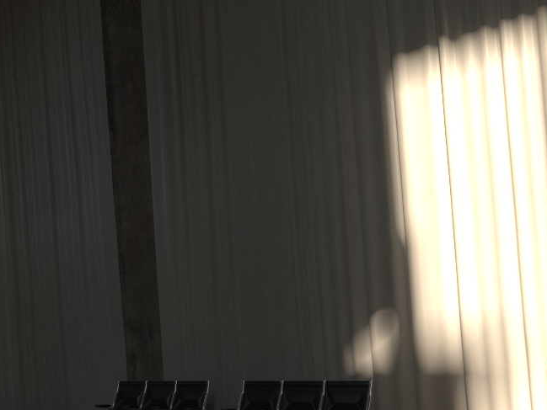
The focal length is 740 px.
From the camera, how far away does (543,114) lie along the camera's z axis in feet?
25.5

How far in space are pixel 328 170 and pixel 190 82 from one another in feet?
9.20

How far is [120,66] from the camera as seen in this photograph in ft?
39.8

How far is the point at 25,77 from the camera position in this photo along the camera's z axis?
529 inches

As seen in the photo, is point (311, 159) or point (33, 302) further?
point (33, 302)

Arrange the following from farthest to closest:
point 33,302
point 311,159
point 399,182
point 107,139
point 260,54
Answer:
point 33,302
point 107,139
point 260,54
point 311,159
point 399,182

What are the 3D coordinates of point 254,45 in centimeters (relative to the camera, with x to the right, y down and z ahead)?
(-26, -207, 1016)

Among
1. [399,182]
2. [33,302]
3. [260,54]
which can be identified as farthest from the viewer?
[33,302]

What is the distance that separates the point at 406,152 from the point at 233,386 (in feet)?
12.8

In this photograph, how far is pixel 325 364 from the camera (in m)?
9.05

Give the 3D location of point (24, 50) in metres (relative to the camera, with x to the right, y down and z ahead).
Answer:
(-4.48, -2.76, 13.52)

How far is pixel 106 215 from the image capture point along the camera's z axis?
11.9 meters

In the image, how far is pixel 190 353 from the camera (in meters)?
10.4

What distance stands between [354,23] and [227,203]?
9.24 ft

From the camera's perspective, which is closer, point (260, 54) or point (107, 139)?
point (260, 54)

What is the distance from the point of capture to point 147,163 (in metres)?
11.6

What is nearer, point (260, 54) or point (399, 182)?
point (399, 182)

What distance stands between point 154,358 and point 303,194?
12.4ft

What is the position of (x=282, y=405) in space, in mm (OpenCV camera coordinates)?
(116, 2317, 8397)

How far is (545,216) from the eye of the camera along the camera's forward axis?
25.1 feet

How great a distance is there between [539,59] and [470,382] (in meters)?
3.35

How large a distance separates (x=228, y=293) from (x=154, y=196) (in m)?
2.10

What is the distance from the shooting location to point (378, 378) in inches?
336
